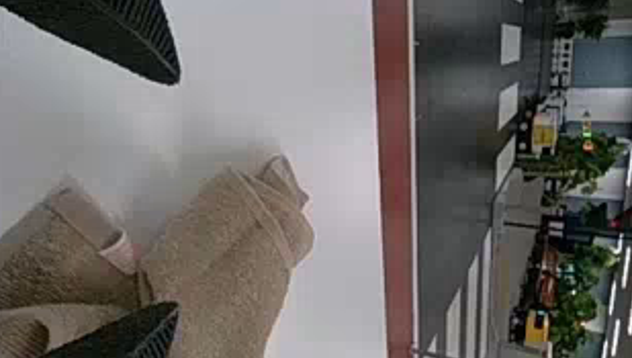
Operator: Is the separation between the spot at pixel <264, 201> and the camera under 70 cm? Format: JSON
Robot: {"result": true}
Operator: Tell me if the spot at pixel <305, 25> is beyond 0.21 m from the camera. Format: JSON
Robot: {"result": true}
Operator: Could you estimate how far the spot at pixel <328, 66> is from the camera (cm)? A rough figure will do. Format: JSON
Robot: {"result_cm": 48}
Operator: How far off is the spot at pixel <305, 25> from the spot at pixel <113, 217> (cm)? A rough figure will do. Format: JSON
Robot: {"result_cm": 26}
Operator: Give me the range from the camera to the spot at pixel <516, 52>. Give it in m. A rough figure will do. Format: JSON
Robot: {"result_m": 7.38}
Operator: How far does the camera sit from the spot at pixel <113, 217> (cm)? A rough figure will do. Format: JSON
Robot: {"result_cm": 28}
